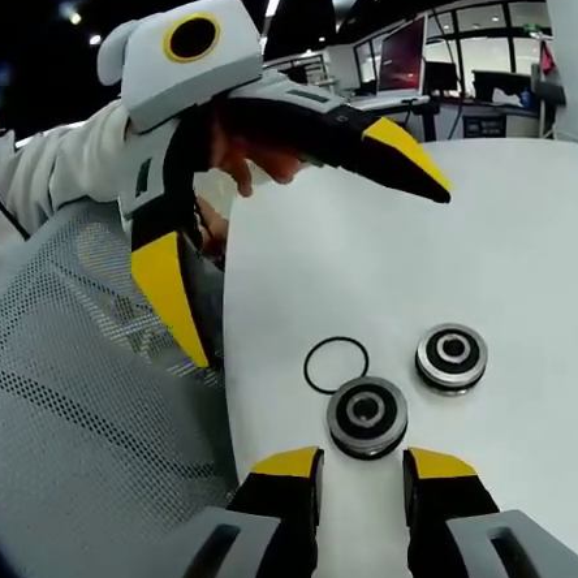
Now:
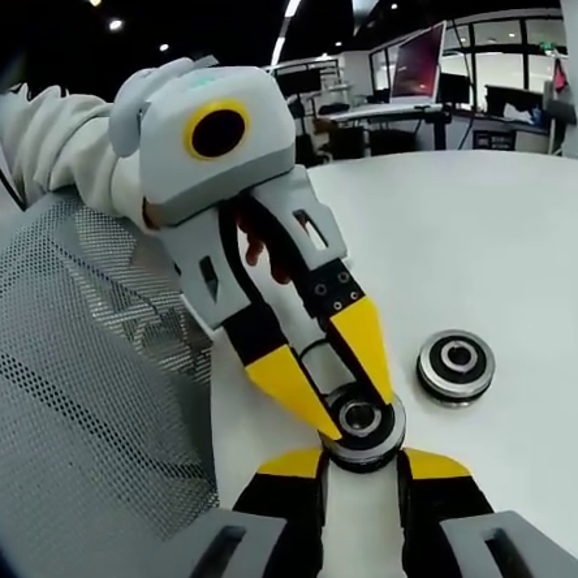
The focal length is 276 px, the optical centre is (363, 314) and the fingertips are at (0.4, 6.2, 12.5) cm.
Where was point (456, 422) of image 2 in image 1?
[454, 410]
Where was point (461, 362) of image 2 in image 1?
[455, 354]
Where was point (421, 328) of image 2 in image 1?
[417, 322]
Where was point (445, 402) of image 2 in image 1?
[443, 391]
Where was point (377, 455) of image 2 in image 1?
[381, 443]
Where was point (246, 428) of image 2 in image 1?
[261, 424]
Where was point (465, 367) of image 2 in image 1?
[459, 358]
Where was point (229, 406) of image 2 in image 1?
[244, 404]
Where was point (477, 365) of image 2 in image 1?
[470, 355]
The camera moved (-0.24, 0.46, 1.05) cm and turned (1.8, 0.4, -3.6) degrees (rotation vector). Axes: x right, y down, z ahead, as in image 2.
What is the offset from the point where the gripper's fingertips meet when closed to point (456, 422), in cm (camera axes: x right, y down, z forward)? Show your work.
In image 1: (454, 410)
Lens distortion: too large to triangulate
Depth by eye ≈ 13.2 cm
Right of the camera ≈ 4.9 cm
Down from the camera ≈ 5.7 cm
Offset = (right, down, depth) - fingertips = (4.9, 5.7, 13.2) - (0.4, 6.2, 12.5) = (4.5, -0.5, 0.7) cm
Is that point where the fingertips would close? maybe
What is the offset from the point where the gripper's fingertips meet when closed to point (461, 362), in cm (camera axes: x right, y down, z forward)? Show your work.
In image 1: (455, 354)
Lens distortion: small
Without the rotation = (455, 354) rotated by (-1.8, -0.4, 3.6) degrees = (450, 368)
Parallax in x = 450 - 461 = -11 px
Pixels from centre = 450 - 363 = 87 px
Depth = (focal length · move right - pixels from centre · move ahead) / parallax = (276 · (-0.24) - 87 · 1.05) / (-11) = (-66.24 - 91.35) / (-11) = -157.59 / (-11) = 14.3 cm
Right of the camera ≈ 5.4 cm
Down from the camera ≈ 2.7 cm
Offset = (right, down, depth) - fingertips = (5.4, 2.7, 14.3) - (0.4, 6.2, 12.5) = (5.0, -3.5, 1.8) cm
Is that point where the fingertips would close? no
